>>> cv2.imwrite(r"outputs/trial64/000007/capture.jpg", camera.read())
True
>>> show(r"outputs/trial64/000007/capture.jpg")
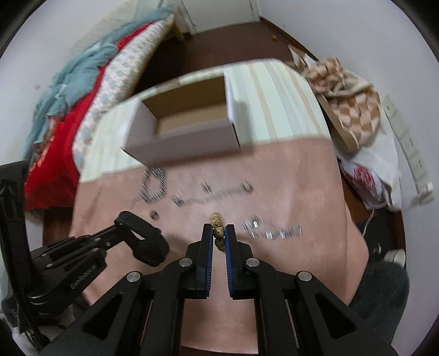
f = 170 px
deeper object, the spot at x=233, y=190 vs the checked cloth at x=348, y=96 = The checked cloth at x=348, y=96
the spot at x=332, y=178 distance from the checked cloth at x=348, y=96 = 55.6 centimetres
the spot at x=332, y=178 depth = 20.6 centimetres
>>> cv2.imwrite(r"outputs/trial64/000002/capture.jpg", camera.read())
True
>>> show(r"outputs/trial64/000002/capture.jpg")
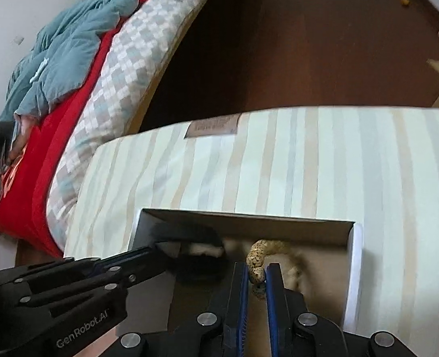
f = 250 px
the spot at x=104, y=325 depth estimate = 9.7 centimetres
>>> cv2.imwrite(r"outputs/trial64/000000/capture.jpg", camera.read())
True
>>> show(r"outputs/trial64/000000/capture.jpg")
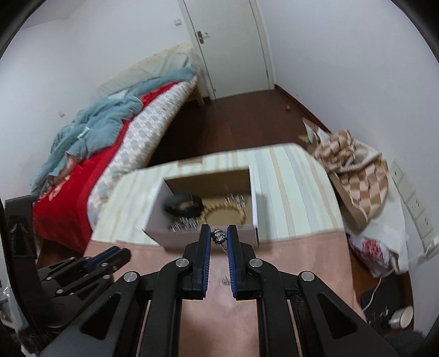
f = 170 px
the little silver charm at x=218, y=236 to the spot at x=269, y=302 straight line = 8.0 centimetres
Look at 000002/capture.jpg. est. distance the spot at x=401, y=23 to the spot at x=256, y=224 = 130.6 centimetres
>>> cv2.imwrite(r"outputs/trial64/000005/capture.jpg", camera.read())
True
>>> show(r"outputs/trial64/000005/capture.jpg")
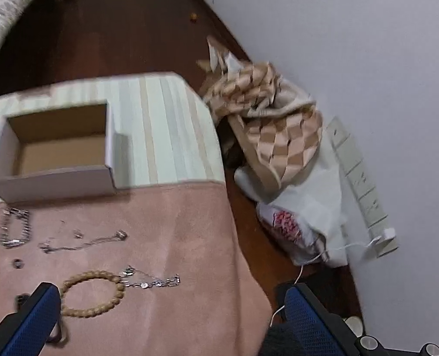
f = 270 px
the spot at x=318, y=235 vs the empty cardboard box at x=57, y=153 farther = The spot at x=318, y=235
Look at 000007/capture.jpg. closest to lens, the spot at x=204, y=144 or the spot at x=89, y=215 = The spot at x=204, y=144
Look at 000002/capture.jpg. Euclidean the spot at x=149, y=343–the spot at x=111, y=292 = 5.3 centimetres
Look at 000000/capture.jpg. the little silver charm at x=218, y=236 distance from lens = 12.7 centimetres
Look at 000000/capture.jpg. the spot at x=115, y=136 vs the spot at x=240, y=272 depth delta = 57.7 centimetres
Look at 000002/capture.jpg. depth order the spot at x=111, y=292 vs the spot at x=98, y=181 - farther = The spot at x=98, y=181
